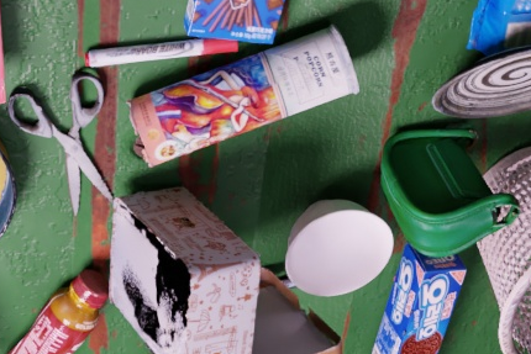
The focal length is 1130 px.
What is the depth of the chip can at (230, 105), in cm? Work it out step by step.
Opposite edges: (135, 135), (350, 56)
Real size across the line of sight ≈ 22.0 cm
Size in pixels = √((350 − 135)² + (135 − 56)²) = 229 px
Distance = focal length × real size / size in pixels = 1130 × 22.0 / 229 = 108.6 cm
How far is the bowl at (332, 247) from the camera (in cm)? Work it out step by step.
Opposite edges: (287, 247), (393, 247)
Real size across the line of sight ≈ 11.5 cm
Size in pixels = 393 − 287 = 106 px
Distance = focal length × real size / size in pixels = 1130 × 11.5 / 106 = 122.6 cm
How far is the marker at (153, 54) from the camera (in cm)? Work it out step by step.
Opposite edges: (85, 59), (237, 42)
Real size across the line of sight ≈ 14.5 cm
Size in pixels = √((237 − 85)² + (59 − 42)²) = 153 px
Distance = focal length × real size / size in pixels = 1130 × 14.5 / 153 = 107.1 cm
